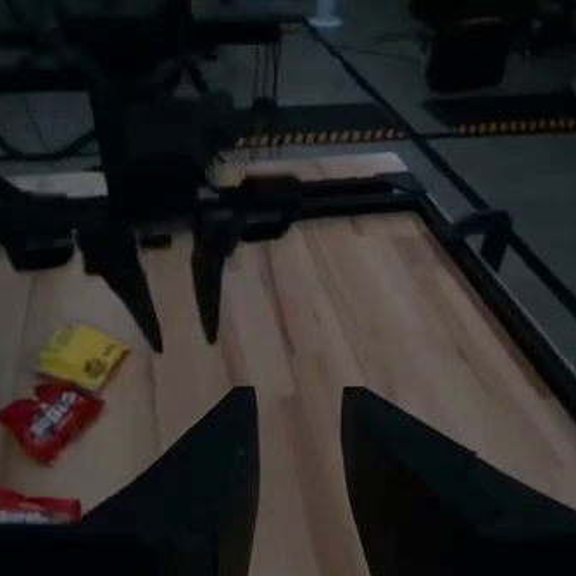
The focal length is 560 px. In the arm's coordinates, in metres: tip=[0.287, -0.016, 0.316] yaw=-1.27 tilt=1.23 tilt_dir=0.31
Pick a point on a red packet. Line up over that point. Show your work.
Red packet: at (45, 419)
Where the gripper would land: below the picture
Gap right in the picture ~ -0.197 m
Gap up in the picture ~ 0.243 m
Picture right, in the arm's axes = (cos(yaw), sin(yaw)) = (cos(-1.27), sin(-1.27)) = (0.296, -0.955)
Picture up, in the arm's axes = (-sin(yaw), cos(yaw)) = (0.955, 0.296)
Move = gap right * picture right + gap up * picture up = -0.197 * (0.296, -0.955) + 0.243 * (0.955, 0.296) = (0.174, 0.260) m
Target = tip + move = (0.287, -0.016) + (0.174, 0.260) = (0.461, 0.244) m
Distance to move = sqrt(0.174**2 + 0.260**2) = 0.313 m
Lined up already (within 0.02 m)? 0.313 >= 0.02, so no
